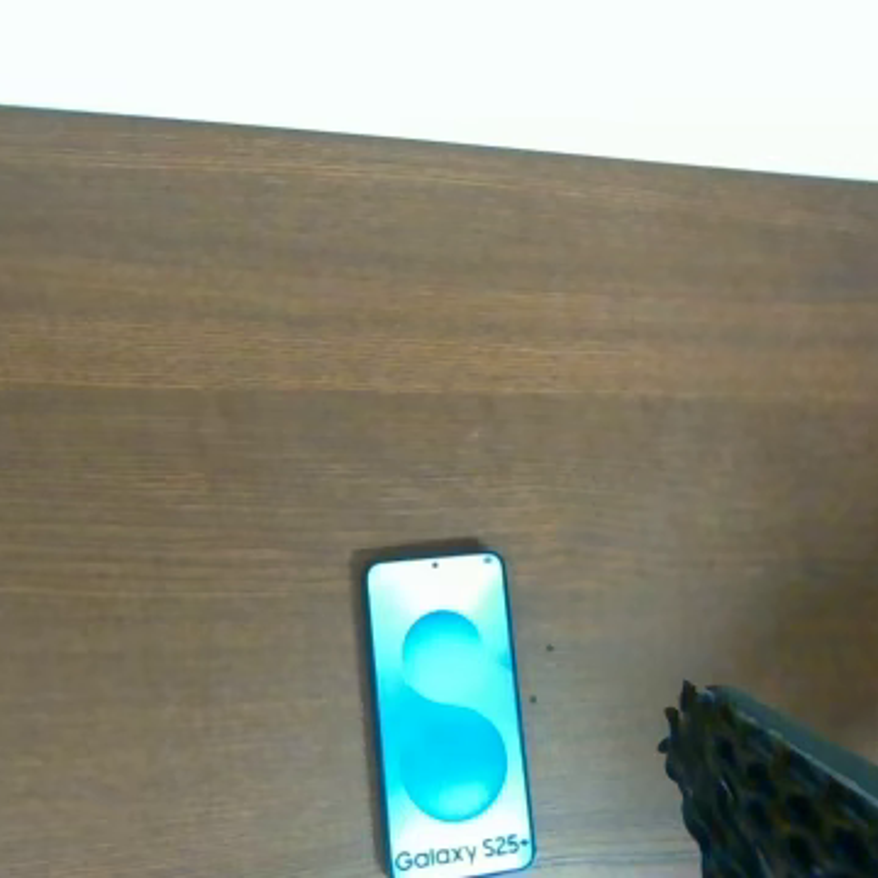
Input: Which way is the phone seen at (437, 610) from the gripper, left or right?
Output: Right!
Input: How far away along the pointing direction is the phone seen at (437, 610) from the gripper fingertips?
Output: That'd be 25cm.
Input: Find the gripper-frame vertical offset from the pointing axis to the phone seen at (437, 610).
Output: Move the gripper 18cm down.
